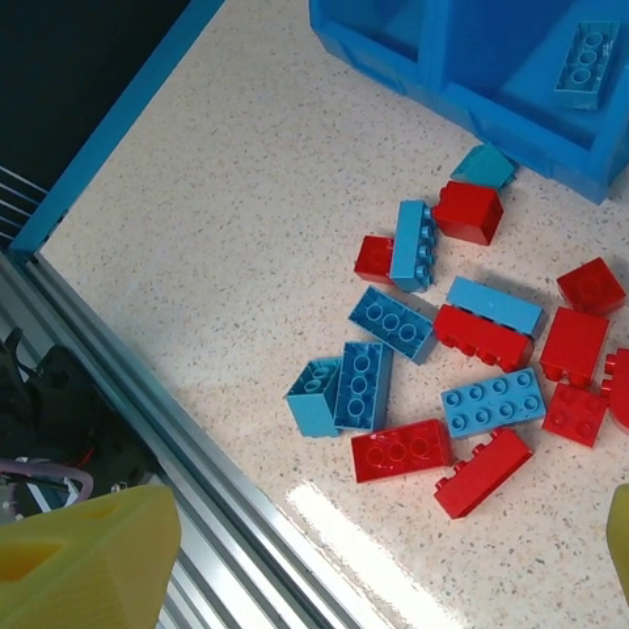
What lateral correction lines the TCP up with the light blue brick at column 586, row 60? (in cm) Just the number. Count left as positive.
-15.1
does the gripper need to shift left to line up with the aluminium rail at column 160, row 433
Yes
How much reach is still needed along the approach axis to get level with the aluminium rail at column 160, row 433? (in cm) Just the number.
29.6
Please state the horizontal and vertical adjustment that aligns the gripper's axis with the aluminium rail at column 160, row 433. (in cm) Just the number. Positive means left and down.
[20.3, 22.1]
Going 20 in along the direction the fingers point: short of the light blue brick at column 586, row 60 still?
No
